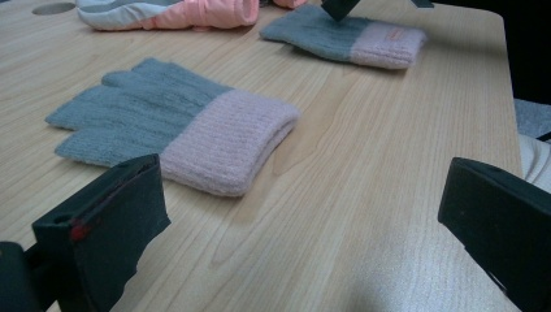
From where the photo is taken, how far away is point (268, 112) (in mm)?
176

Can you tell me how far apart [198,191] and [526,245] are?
13.5 cm

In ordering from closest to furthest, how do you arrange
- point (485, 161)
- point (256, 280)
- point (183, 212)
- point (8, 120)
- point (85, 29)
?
1. point (256, 280)
2. point (183, 212)
3. point (485, 161)
4. point (8, 120)
5. point (85, 29)

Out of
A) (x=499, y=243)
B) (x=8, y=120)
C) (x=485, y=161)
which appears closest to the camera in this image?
(x=499, y=243)

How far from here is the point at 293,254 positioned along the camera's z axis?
5.07 inches

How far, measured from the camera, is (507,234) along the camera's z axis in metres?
0.067

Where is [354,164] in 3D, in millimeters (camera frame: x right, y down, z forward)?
(47, 5, 169)

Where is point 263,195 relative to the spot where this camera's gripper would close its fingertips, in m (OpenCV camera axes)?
(-0.016, 0.014, 0.039)

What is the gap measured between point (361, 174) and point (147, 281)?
4.78 inches

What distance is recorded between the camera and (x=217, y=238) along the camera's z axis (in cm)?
13.4

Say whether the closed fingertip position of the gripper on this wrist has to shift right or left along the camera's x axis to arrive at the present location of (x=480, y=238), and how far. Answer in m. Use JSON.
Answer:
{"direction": "right", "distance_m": 0.045}

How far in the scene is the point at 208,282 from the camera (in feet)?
0.392

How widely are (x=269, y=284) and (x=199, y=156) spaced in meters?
0.075

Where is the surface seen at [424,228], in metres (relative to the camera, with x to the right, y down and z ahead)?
(0.073, 0.035, 0.138)

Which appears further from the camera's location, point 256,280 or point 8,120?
point 8,120

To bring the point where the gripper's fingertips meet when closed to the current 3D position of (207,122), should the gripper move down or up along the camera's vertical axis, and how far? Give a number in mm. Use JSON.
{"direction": "up", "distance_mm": 28}

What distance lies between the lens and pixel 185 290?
0.117 m

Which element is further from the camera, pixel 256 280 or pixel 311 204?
pixel 311 204

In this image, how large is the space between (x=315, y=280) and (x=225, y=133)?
0.092 m

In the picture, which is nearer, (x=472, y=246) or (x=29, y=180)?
(x=472, y=246)

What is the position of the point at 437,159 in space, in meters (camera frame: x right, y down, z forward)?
(0.100, 0.002, 0.173)

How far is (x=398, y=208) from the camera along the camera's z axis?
0.481ft

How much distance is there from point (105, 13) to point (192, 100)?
193mm

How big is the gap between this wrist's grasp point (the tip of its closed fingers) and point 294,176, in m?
0.050

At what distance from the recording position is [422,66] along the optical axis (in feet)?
0.840

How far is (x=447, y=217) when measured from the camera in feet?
0.283

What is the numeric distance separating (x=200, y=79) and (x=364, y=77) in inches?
5.40
